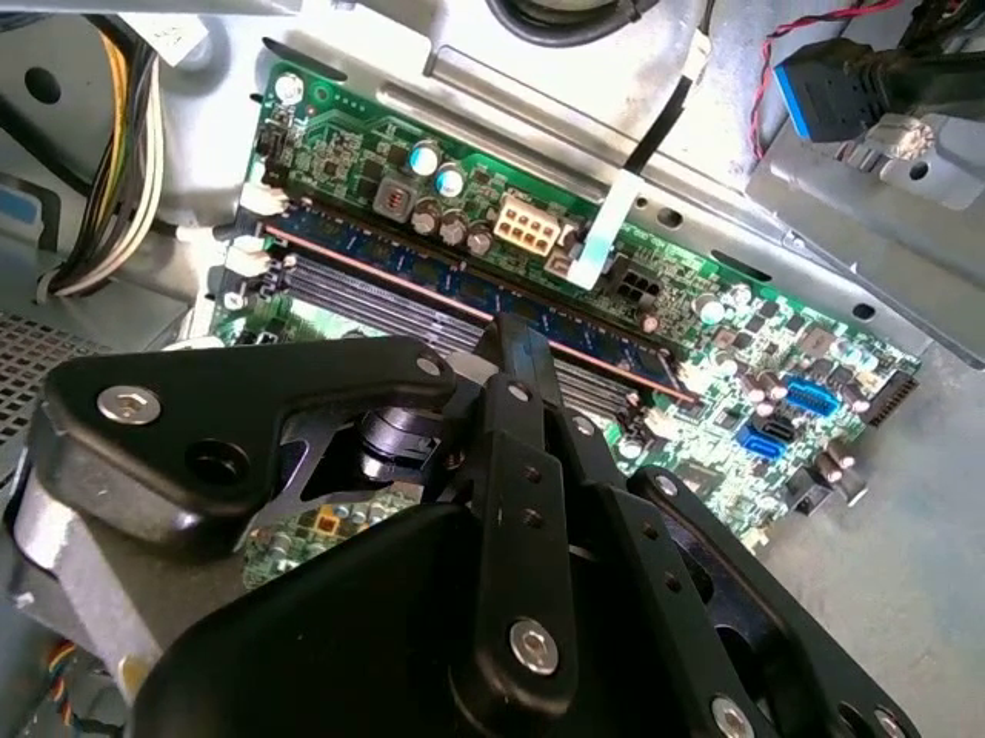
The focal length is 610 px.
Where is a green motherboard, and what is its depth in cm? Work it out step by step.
Pixel: (781, 383)
Edge pixels: (252, 155), (850, 460)
Apparent size = sqrt((850 - 252)^2 + (460 - 155)^2) = 671 px
Actual size: about 23.7 cm
Depth = focal length * actual size / apparent size = 610 * 23.7 / 671 = 21.5 cm
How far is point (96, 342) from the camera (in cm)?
18.2
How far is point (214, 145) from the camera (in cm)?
19.2
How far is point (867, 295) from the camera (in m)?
0.219
